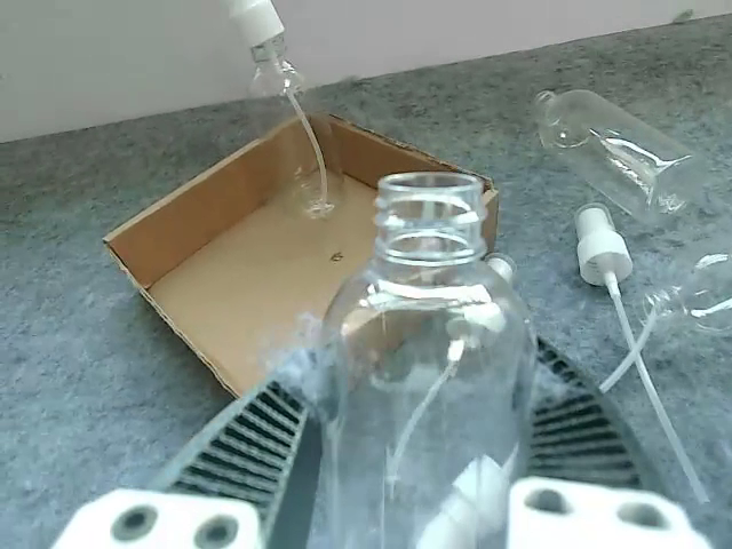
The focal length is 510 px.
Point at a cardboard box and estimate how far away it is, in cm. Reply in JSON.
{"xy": [230, 268], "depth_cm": 30.5}
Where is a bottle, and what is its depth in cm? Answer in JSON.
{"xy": [309, 162], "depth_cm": 29.6}
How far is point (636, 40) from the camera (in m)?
0.39
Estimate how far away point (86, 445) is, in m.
0.24
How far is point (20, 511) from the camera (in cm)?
22.6
